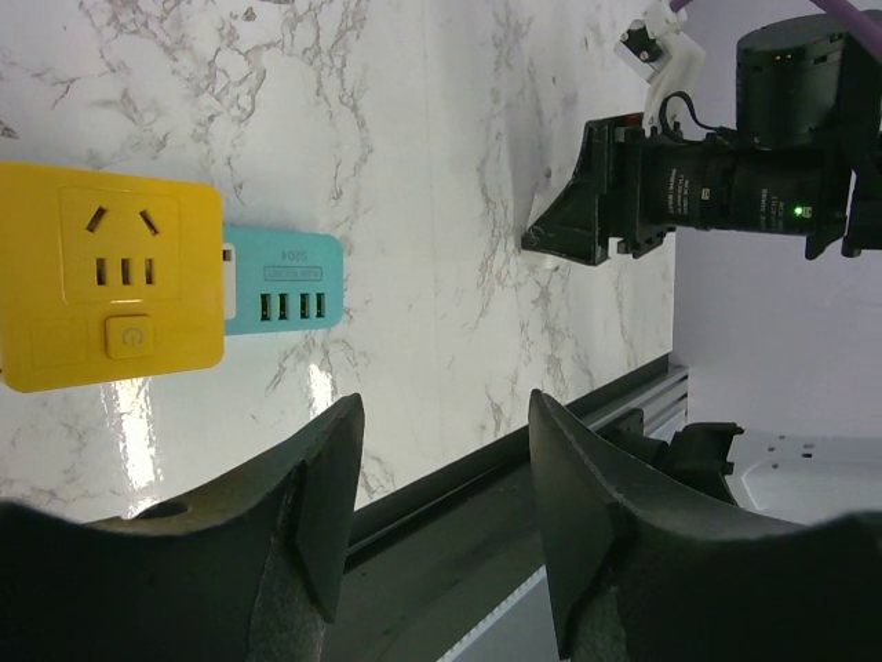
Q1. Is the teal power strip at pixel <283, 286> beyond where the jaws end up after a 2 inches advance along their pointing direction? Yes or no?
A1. Yes.

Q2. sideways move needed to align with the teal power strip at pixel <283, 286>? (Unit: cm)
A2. To be in line with the teal power strip at pixel <283, 286>, the fingertips should slide 7.8 centimeters to the left.

